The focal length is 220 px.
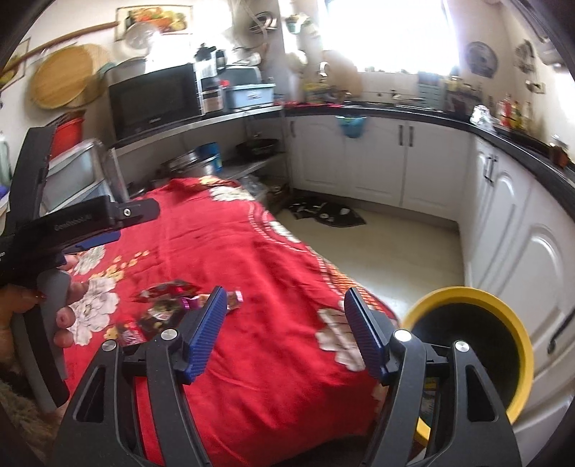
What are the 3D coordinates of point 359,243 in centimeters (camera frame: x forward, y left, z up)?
(125.0, -43.3, -4.5)

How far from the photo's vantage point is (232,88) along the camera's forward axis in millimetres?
1055

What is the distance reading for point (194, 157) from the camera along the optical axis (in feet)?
3.56

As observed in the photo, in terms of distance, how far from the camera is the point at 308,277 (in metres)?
0.29

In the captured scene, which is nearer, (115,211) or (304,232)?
(115,211)

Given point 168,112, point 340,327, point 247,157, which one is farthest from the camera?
point 247,157

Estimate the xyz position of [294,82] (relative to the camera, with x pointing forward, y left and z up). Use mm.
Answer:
(1549, -70, 1304)

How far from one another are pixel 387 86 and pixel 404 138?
69.3 centimetres

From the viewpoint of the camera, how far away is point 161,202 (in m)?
0.57

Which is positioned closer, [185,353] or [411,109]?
[185,353]

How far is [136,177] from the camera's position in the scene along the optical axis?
1.04 m

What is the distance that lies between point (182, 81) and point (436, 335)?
3.789 feet

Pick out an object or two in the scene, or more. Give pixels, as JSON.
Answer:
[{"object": "white cabinets", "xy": [510, 230]}]

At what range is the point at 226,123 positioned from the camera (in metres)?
1.48

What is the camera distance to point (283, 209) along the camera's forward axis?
5.501 ft

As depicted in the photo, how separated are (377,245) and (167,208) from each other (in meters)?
1.10

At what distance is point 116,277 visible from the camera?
0.31 m

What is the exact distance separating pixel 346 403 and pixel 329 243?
1135 mm
